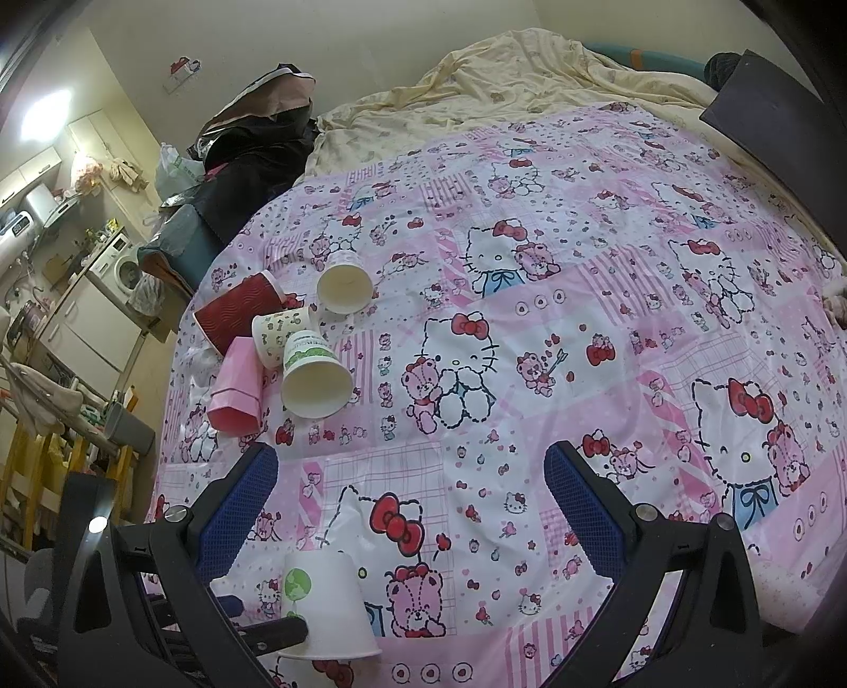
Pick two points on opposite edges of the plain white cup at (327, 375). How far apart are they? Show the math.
True span ≈ 6.7 cm
Edges: (283, 372), (352, 378)
Apparent span = √((352 − 283)² + (378 − 372)²) = 69 px
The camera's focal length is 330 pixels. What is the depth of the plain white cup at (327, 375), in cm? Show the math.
Depth = focal length × true span / apparent span = 330 × 6.7 / 69 = 32.0 cm
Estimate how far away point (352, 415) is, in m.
0.32
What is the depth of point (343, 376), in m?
0.31
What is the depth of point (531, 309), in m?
0.32
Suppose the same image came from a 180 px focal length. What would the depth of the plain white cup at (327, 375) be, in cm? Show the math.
Depth = focal length × true span / apparent span = 180 × 6.7 / 69 = 17.5 cm
